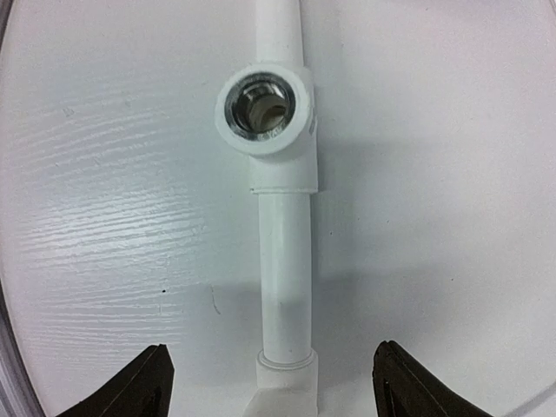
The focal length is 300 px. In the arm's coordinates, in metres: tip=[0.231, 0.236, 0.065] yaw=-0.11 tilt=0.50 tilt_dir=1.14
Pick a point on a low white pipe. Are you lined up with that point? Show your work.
Low white pipe: at (284, 213)
Going straight down, the gripper lands at: (254, 303)
Gap right in the picture: about 0.012 m
Gap up in the picture: about 0.050 m
Picture right, in the arm's axes = (cos(yaw), sin(yaw)) = (cos(-0.11), sin(-0.11)) = (0.994, -0.110)
Picture up, in the arm's axes = (-sin(yaw), cos(yaw)) = (0.110, 0.994)
Move = gap right * picture right + gap up * picture up = 0.012 * (0.994, -0.110) + 0.050 * (0.110, 0.994) = (0.017, 0.048) m
New position = tip + move = (0.231, 0.236) + (0.017, 0.048) = (0.248, 0.284) m
Distance to move = sqrt(0.017^2 + 0.048^2) = 0.051 m
Lined up (within 0.02 m)? 0.051 >= 0.02, so no
